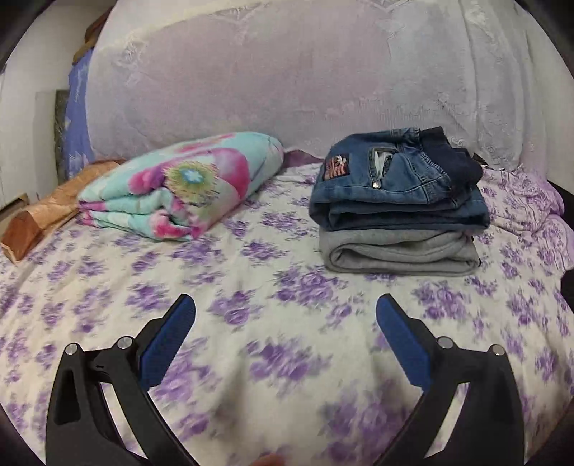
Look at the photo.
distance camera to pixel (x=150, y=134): 66.6 cm
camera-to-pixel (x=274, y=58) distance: 49.5 cm
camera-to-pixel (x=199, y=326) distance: 18.0 cm
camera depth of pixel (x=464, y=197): 21.0 cm
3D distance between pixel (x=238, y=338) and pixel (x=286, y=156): 57.1 cm
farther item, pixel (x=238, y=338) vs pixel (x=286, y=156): pixel (x=286, y=156)
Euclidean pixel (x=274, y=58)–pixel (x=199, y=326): 68.6 cm
